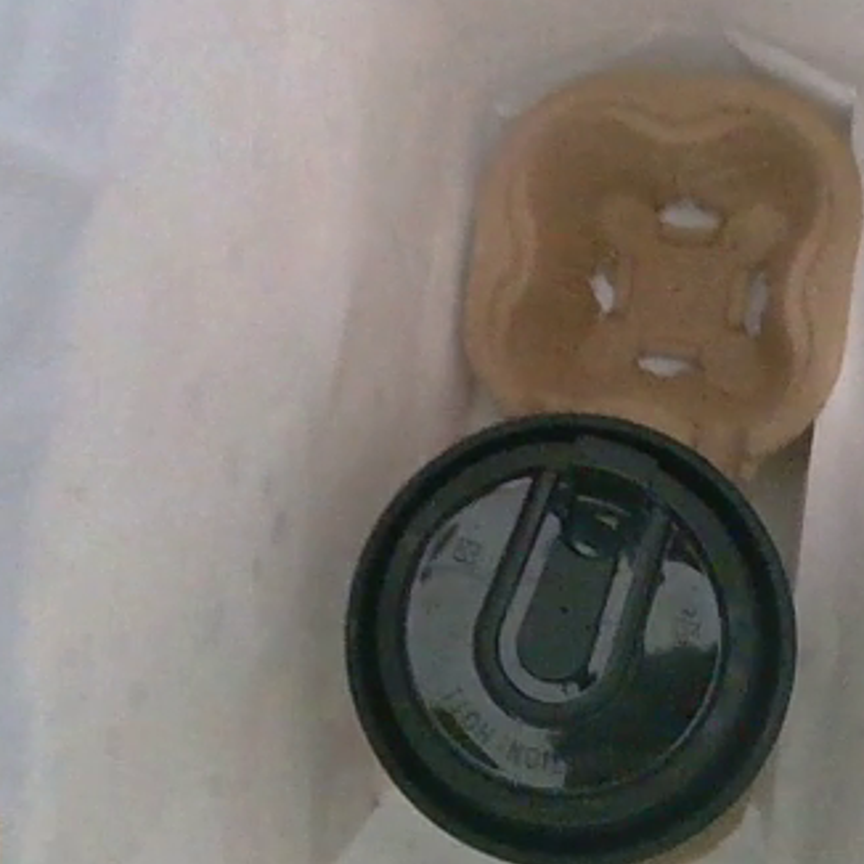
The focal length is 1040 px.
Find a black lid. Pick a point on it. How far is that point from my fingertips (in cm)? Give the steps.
Where the fingertips would meet: pixel (479, 795), depth ~ 9.3 cm
Black lid: pixel (573, 616), depth ~ 19.8 cm
Ahead = object depth - fingertip depth = 19.8 - 9.3 = 10.5 cm
Right of the fingertips ~ 1.9 cm
Down from the fingertips ~ 0.5 cm
Straight-line distance = sqrt(ahead**2 + right**2 + down**2) = sqrt(10.5**2 + 1.9**2 + 0.5**2) = 10.7 cm
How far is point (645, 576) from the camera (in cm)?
19.6
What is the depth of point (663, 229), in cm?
31.2
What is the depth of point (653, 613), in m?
0.20
